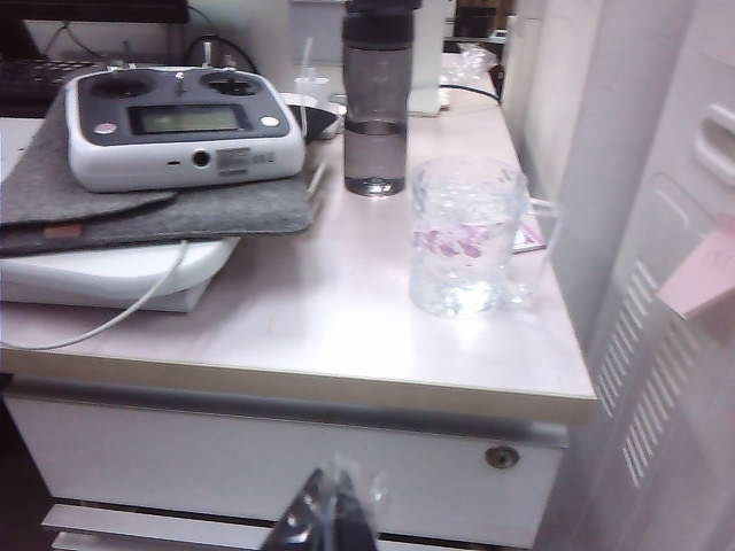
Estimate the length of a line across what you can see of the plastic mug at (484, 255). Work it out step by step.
True span ≈ 10.9 cm
Edges: (483, 310), (487, 160)
Span in the image = √((487 − 483)² + (310 − 160)²) = 150 px
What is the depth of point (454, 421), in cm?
36.9
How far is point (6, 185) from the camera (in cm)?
36.8
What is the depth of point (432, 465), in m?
0.394
